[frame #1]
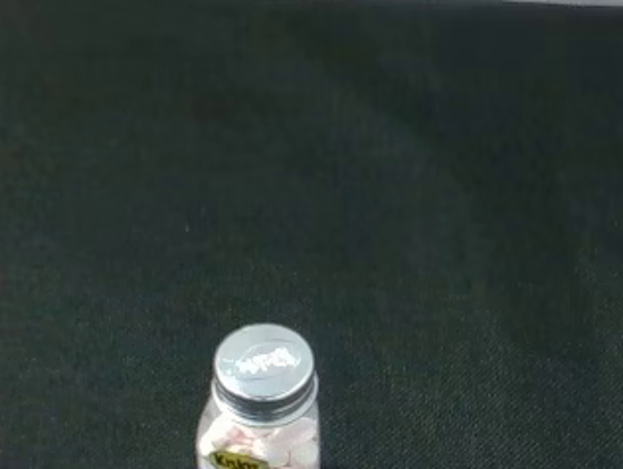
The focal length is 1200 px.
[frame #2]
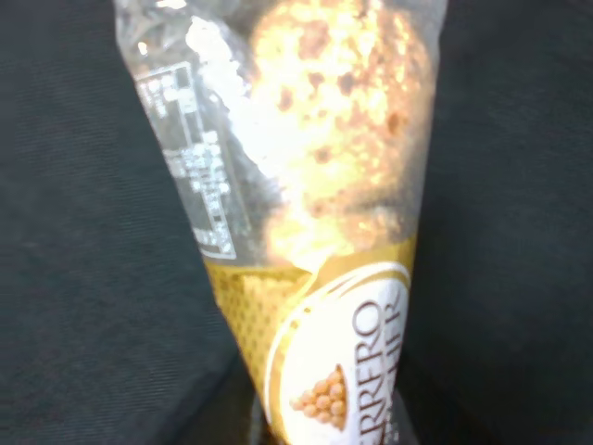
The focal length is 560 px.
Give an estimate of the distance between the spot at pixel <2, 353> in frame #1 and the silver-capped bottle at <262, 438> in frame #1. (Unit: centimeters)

14.6 centimeters.

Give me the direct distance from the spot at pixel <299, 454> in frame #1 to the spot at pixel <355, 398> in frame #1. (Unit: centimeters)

8.2 centimeters.

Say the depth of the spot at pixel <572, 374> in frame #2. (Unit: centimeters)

30.8 centimeters.

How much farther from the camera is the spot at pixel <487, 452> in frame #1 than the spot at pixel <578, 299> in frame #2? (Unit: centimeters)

15.2 centimeters.

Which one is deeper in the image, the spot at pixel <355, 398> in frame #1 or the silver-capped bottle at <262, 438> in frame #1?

The spot at pixel <355, 398> in frame #1.

